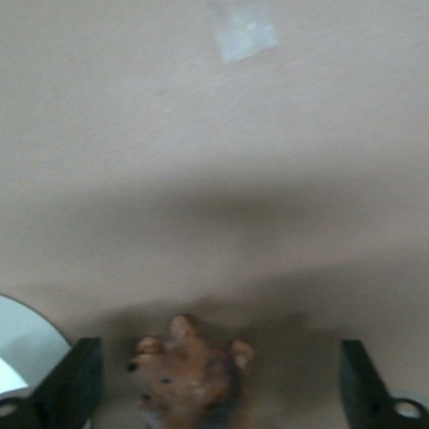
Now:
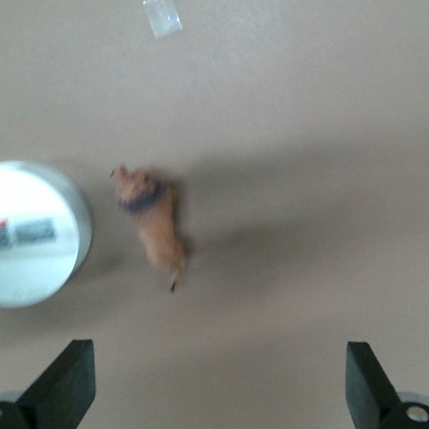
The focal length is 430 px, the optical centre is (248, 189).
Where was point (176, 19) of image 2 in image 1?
[265, 27]
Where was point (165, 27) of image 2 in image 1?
[244, 42]
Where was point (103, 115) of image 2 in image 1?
[121, 205]
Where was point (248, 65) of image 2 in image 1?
[398, 113]
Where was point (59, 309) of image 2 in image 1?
out of view
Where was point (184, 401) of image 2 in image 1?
out of view
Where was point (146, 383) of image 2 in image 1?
out of view
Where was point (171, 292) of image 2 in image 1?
out of view
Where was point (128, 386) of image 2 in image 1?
out of view
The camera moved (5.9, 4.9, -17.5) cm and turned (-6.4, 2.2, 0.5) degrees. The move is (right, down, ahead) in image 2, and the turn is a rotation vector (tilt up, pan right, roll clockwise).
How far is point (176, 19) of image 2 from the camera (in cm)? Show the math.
Match in image 1: (265, 27)
Lens distortion: small
Without the rotation = (265, 27) rotated by (6.4, -2.2, -0.5) degrees = (247, -30)
Disparity in x = 247 - 176 = 71 px
Pixels from centre = 247 - 248 = -1 px
Depth = (focal length * move right - pixels from centre * move ahead) / disparity = (430 * 5.9 - (-1) * (-17.5)) / 71 = (2537 - 17.5) / 71 = 2519.5 / 71 = 35.5 cm
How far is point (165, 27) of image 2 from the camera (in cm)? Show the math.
Match in image 1: (244, 42)
Lens distortion: small
Without the rotation = (244, 42) rotated by (6.4, -2.2, -0.5) degrees = (225, -14)
Disparity in x = 225 - 165 = 60 px
Pixels from centre = 225 - 248 = -23 px
Depth = (focal length * move right - pixels from centre * move ahead) / disparity = (430 * 5.9 - (-23) * (-17.5)) / 60 = (2537 - 402.5) / 60 = 2134.5 / 60 = 35.6 cm
